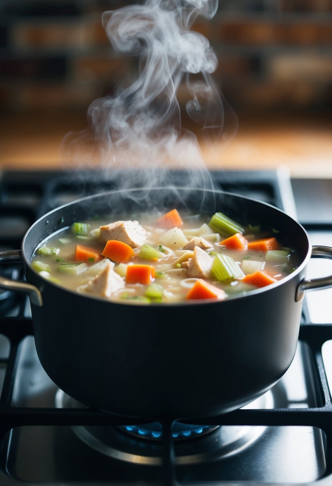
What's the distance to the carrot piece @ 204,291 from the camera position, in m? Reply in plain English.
The camera is separated from the carrot piece @ 204,291 by 0.71 metres.
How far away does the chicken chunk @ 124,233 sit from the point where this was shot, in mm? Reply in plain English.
The chicken chunk @ 124,233 is at a depth of 811 millimetres.
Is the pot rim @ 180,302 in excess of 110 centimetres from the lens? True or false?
False
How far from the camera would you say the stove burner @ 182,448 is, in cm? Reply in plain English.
From where the picture was taken, the stove burner @ 182,448 is about 70 centimetres away.
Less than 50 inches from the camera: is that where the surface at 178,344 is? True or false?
True
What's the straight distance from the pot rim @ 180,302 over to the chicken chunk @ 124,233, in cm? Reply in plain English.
In the real scene, the pot rim @ 180,302 and the chicken chunk @ 124,233 are separated by 15 centimetres, point to point.
